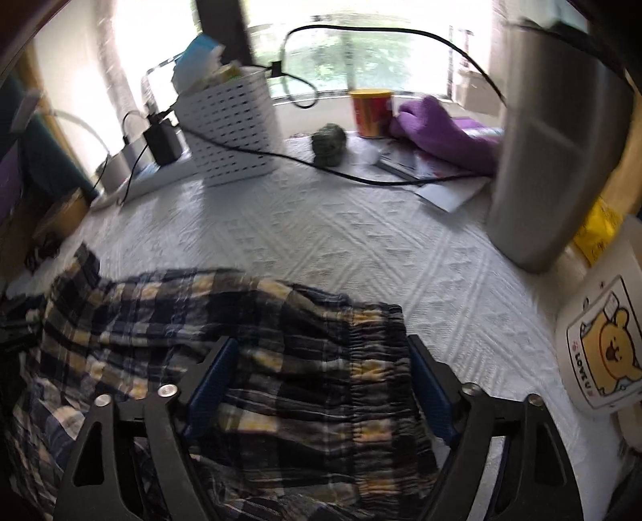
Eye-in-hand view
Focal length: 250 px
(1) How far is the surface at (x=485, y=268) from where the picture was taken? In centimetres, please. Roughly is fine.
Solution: 14 cm from the camera.
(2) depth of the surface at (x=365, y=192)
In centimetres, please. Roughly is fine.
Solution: About 20 cm.
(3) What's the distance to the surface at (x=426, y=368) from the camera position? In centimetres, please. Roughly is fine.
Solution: Its depth is about 8 cm.
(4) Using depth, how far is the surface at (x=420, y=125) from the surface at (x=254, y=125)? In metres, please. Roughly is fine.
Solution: Just about 0.16 m.
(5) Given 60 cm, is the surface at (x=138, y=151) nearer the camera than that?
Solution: yep
